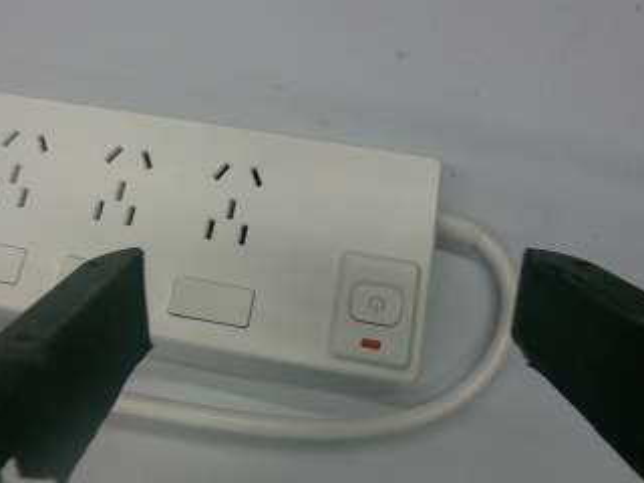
the spot at <586, 157> depth from viewpoint: 20cm
camera-to-spot at <11, 113> distance: 17cm
estimated depth of the spot at <19, 383>: 6cm
the spot at <164, 369> z-depth: 17cm
